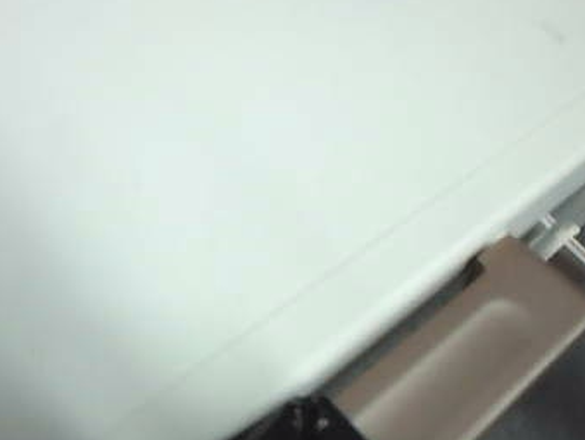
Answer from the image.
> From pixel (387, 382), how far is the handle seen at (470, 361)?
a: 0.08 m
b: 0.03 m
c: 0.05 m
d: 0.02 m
d
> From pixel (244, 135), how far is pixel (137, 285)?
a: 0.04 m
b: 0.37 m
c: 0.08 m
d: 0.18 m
a
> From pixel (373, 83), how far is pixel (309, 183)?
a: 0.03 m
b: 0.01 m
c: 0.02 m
a
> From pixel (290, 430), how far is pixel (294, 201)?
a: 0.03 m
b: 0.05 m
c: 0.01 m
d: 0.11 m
b
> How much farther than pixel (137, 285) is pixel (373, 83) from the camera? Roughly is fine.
0.04 m
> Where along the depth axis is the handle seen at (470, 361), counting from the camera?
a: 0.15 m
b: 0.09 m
a
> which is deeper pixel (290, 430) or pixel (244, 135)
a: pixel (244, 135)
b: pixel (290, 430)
a
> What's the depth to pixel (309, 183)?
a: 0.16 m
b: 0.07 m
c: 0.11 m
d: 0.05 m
a
